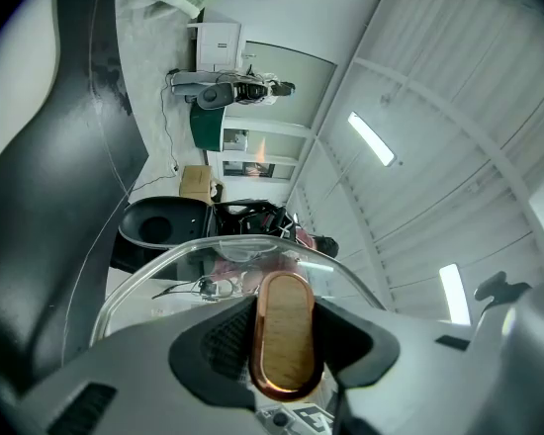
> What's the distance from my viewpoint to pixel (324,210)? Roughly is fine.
~3.35 meters
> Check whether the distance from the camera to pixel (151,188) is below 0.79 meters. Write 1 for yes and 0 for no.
0
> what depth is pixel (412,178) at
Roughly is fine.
~1.33 meters
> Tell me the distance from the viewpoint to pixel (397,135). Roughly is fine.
~1.47 meters
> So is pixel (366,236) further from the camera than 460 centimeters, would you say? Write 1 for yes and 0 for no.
0
